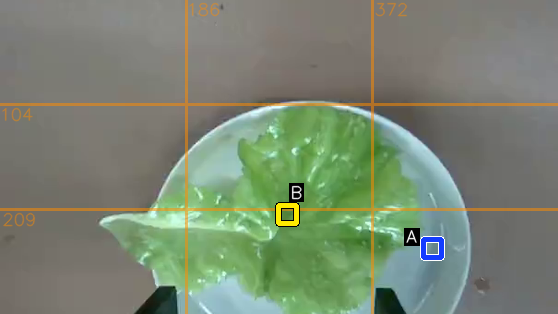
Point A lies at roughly 211 mm from the camera.
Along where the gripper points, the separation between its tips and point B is 50 mm.
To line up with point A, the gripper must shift right.
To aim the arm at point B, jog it 2 mm to the right and 24 mm up.
